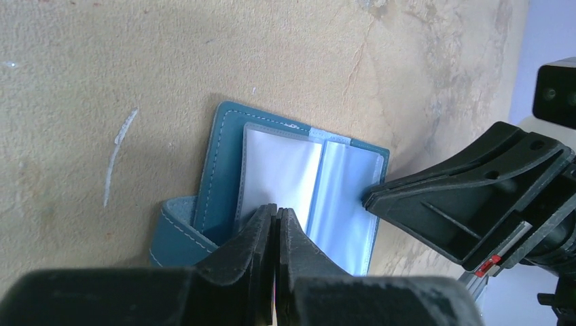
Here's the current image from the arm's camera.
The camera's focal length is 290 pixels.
**What is the distance between the camera and the spot at (142,61) in mm? No need to be exact.**
103 millimetres

**Between the spot at (335,183) and the spot at (22,118), what's closest to the camera?**
the spot at (22,118)

**What is the depth value of the spot at (115,246) in mm? No need to be exact.**
107 millimetres

**What depth does the camera see the spot at (547,23) at in mm? No need to be exact.**
516 millimetres

**How far away does the spot at (339,167) sit from the point where this was shot in mm? No need to be exact.**
189 millimetres

**Say how far the spot at (335,183) is from the spot at (95,229). (in mm) No need to be exact.**
131 millimetres

